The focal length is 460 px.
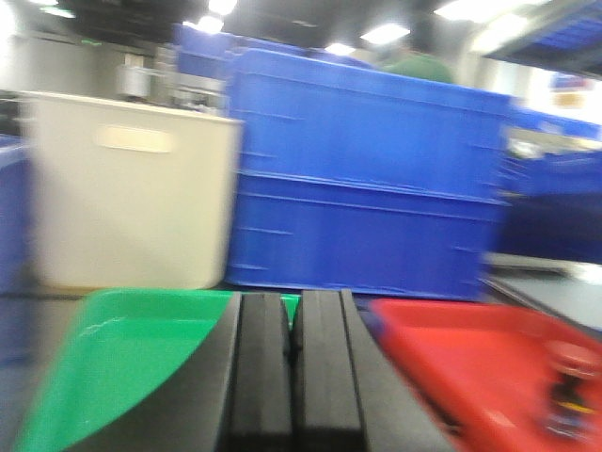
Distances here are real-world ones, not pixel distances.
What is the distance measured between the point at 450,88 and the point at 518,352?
14.19 inches

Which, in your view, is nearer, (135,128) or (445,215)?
(135,128)

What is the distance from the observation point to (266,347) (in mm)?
88

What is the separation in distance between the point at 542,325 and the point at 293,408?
0.66 m

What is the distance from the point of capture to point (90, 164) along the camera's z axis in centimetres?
53.6

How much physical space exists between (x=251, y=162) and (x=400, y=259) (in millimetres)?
269

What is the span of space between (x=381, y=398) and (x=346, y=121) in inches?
22.97

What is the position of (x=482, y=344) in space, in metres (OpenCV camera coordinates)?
(0.242, 0.173, 0.585)

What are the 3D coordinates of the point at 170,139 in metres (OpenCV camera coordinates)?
(-0.140, -0.078, 0.550)

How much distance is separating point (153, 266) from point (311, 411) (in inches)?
21.41

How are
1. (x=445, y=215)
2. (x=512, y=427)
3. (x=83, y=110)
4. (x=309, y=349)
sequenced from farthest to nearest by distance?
(x=445, y=215) > (x=83, y=110) > (x=512, y=427) > (x=309, y=349)

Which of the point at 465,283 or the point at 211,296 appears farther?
the point at 465,283

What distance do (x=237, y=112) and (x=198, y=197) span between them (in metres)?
0.14

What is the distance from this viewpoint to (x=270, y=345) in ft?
0.29

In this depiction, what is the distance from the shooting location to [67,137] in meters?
0.52

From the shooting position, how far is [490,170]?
0.70 m

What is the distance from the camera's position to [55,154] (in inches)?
20.77

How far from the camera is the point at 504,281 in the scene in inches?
32.19

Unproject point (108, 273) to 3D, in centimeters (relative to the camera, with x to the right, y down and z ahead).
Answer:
(-22.2, 8.3, 57.4)

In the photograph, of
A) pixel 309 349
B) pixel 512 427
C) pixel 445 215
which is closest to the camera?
pixel 309 349

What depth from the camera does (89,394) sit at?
0.38 meters

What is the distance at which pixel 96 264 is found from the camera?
56.8 cm

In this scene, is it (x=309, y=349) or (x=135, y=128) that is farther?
(x=135, y=128)
